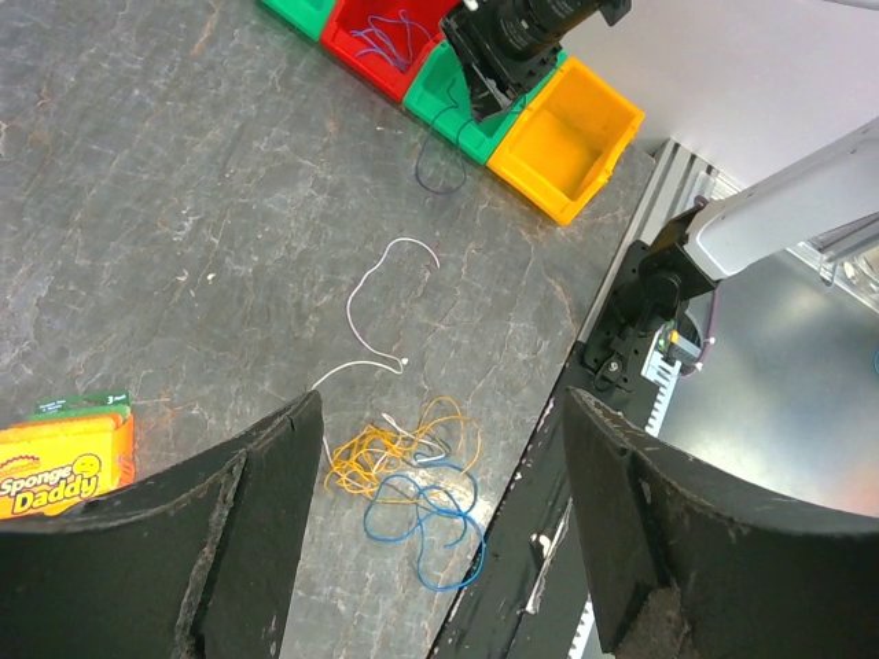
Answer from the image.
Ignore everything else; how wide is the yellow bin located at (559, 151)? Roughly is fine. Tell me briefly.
123 millimeters or so.
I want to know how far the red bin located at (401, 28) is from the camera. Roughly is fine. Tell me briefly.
694 millimeters.
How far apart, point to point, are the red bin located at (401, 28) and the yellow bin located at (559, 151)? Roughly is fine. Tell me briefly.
Looks like 260 millimeters.
